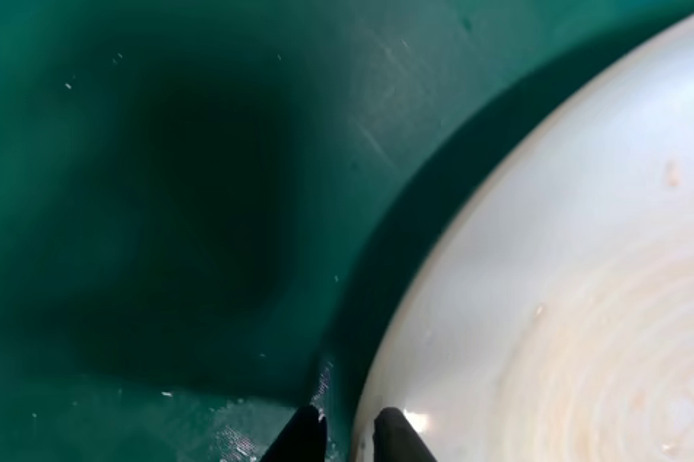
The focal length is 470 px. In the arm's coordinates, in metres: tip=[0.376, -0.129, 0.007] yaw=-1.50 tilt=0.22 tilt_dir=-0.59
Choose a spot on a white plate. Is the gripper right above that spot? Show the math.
White plate: pixel (595, 362)
Where the gripper would land: (340, 406)
Gap right in the image ≈ 0.057 m
Gap up in the image ≈ 0.009 m
Image right, in the arm's axes = (cos(yaw), sin(yaw)) = (cos(-1.50), sin(-1.50)) = (0.071, -0.997)
Image up, in the arm's axes = (-sin(yaw), cos(yaw)) = (0.997, 0.071)
Move = gap right × image right + gap up × image up = 0.057 × (0.071, -0.997) + 0.009 × (0.997, 0.071) = (0.013, -0.056) m
New position = tip + move = (0.376, -0.129) + (0.013, -0.056) = (0.389, -0.185) m
Distance to move = √(0.013² + (-0.056)²) = 0.057 m
Lined up (within 0.02 m)? 0.057 ≥ 0.02, so no
